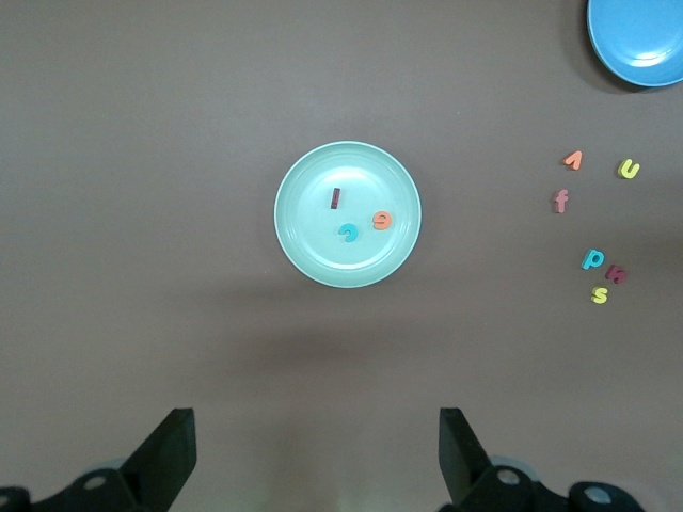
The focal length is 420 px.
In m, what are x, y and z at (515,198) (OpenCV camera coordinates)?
(0.245, -0.089, 0.591)

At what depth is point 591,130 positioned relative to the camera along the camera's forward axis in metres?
0.579

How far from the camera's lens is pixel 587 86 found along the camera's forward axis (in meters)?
0.569

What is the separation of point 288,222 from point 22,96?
378mm

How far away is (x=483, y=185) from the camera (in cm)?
58.5

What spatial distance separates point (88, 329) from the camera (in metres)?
0.591

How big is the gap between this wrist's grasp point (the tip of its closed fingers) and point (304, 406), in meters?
0.495

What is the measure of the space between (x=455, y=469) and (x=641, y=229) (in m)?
0.639

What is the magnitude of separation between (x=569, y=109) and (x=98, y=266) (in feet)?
2.277

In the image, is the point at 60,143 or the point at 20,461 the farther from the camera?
the point at 20,461

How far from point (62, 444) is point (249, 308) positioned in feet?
1.171

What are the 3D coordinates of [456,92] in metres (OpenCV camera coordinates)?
(0.152, -0.229, 0.560)

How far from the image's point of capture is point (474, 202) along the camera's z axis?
1.930 ft

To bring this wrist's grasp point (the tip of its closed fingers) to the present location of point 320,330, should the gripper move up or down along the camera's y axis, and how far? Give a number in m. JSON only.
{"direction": "down", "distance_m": 0.040}

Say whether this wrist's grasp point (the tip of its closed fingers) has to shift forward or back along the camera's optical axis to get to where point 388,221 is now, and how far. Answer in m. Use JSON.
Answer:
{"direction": "forward", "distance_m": 0.412}

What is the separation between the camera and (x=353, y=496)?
66.3 centimetres

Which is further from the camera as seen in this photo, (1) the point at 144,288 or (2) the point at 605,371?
(2) the point at 605,371

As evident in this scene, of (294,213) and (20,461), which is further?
(20,461)

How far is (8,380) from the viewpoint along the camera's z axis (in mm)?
598

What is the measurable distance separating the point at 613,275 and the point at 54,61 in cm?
82.8

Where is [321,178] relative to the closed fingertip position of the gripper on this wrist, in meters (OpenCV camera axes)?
(-0.021, -0.174, 0.400)

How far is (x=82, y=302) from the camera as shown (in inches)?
22.97

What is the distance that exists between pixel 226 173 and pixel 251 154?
0.140 feet

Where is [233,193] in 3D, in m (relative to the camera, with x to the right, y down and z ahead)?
(-0.154, -0.092, 0.568)

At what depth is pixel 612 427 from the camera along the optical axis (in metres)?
0.666
